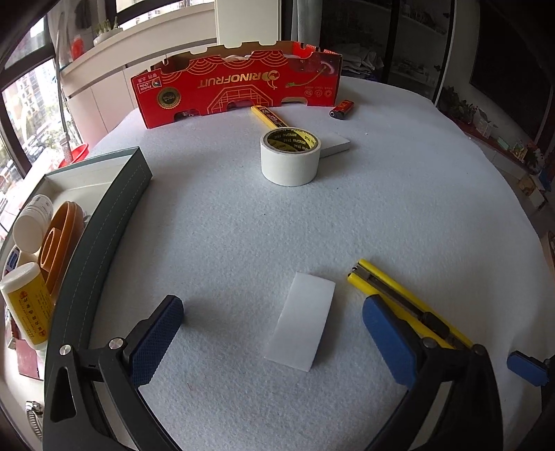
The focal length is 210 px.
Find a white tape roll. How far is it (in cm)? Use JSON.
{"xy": [289, 156], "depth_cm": 14.2}
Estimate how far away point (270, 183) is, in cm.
16.8
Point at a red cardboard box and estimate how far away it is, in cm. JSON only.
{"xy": [239, 87], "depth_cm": 23.1}
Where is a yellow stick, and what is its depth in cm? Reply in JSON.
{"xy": [269, 116], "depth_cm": 22.5}
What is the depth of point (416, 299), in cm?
10.3
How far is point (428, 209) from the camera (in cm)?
15.4
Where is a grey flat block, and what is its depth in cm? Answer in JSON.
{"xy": [334, 142], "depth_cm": 18.8}
